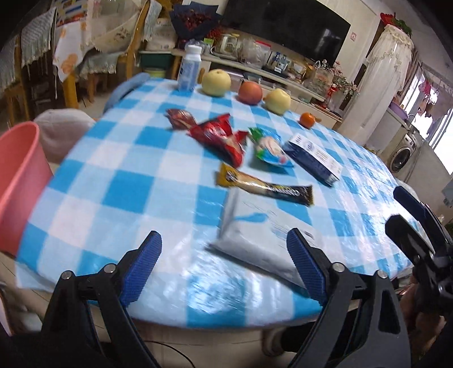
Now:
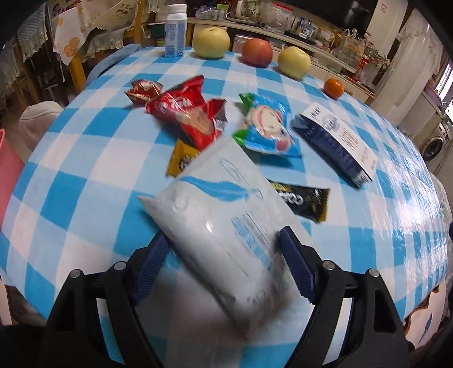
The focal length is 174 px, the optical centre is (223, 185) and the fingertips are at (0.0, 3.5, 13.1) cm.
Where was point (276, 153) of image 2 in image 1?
[279, 164]
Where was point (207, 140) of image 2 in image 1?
[240, 157]
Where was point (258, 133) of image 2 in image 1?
[269, 153]
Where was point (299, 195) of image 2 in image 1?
[296, 190]
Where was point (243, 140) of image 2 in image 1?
[262, 157]
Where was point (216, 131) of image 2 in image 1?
[242, 151]
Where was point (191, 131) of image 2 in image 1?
[233, 150]
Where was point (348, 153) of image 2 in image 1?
[321, 164]
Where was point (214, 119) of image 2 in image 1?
[240, 144]
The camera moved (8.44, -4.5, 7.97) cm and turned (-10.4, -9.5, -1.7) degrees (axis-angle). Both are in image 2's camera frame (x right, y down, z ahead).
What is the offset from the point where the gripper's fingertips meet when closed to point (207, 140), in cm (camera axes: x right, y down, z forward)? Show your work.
In image 1: (240, 157)
Lens distortion: small
Corrected for the turn = (240, 157) rotated by (10.4, 9.5, 1.7) degrees = (273, 123)
Parallax in x = 273 - 207 = 66 px
Pixels from centre = 273 - 223 = 50 px
Depth = (focal length * move right - pixels from centre * move ahead) / parallax = (174 * 8.44 - 50 * 7.97) / 66 = (1468.56 - 398.5) / 66 = 1070.06 / 66 = 16.2 cm
Right of the camera ≈ -1.6 cm
Down from the camera ≈ -4.3 cm
Offset = (right, down, depth) - fingertips = (-1.6, -4.3, 16.2) - (0.0, 3.5, 13.1) = (-1.6, -7.8, 3.1) cm
Is that point where the fingertips would close? no
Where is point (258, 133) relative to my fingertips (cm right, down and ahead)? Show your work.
In image 1: (269, 153)
Lens distortion: small
Corrected for the turn = (269, 153) rotated by (10.4, 9.5, 1.7) degrees = (307, 118)
Parallax in x = 307 - 258 = 49 px
Pixels from centre = 307 - 223 = 84 px
Depth = (focal length * move right - pixels from centre * move ahead) / parallax = (174 * 8.44 - 84 * 7.97) / 49 = (1468.56 - 669.48) / 49 = 799.08 / 49 = 16.3 cm
Right of the camera ≈ 3.4 cm
Down from the camera ≈ -5.1 cm
Offset = (right, down, depth) - fingertips = (3.4, -5.1, 16.3) - (0.0, 3.5, 13.1) = (3.4, -8.6, 3.2) cm
Is that point where the fingertips would close? no
